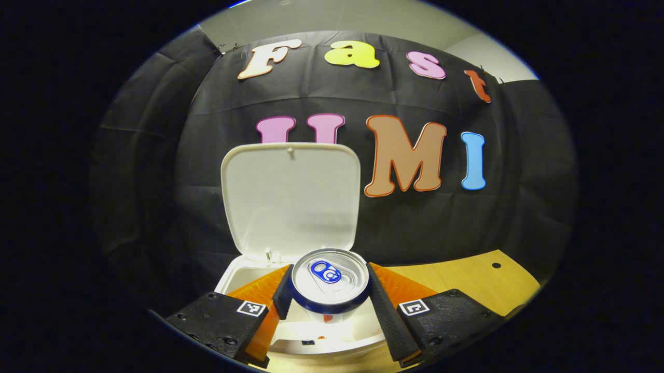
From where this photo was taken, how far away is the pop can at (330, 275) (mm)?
Close to 116 mm.
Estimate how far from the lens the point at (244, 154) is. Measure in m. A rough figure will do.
It's 0.18 m away.
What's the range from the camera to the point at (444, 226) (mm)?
I'd estimate 553 mm.
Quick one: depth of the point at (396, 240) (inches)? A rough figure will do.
The camera is 23 in from the point at (396, 240).
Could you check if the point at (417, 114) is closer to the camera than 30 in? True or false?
True
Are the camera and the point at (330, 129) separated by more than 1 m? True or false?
False
